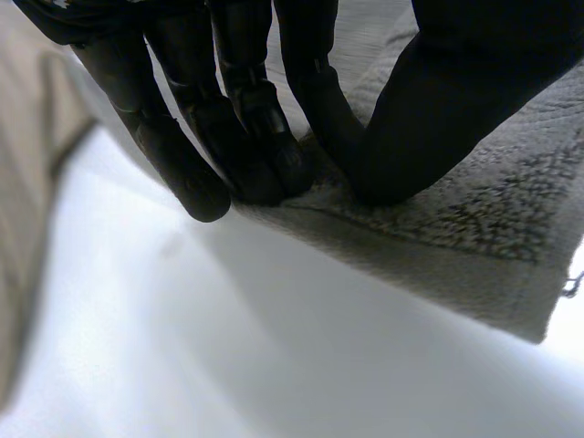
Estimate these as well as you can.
How far back from the lens is the spot at pixel (72, 349) in centimeters? Format: JSON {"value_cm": 21.0}
How far do you reckon the spot at pixel (178, 213) is from the spot at pixel (177, 223) in centimeters? Format: JSON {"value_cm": 0.6}
What's the z-distance of the spot at pixel (177, 223) from the camera in centimeters? Format: JSON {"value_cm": 22.0}
The spot at pixel (139, 269) is how far from the camera in centimeters? Format: JSON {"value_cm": 21.4}
Checking: how far is the spot at pixel (178, 213) from my camera right now in centimeters? Format: JSON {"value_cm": 22.3}
Guess how far the spot at pixel (187, 250) is from the lens. Give it in centimeters. Format: JSON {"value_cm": 20.5}
How much distance separates the camera from the spot at pixel (21, 416) in centimeters? Format: JSON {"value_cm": 20.2}
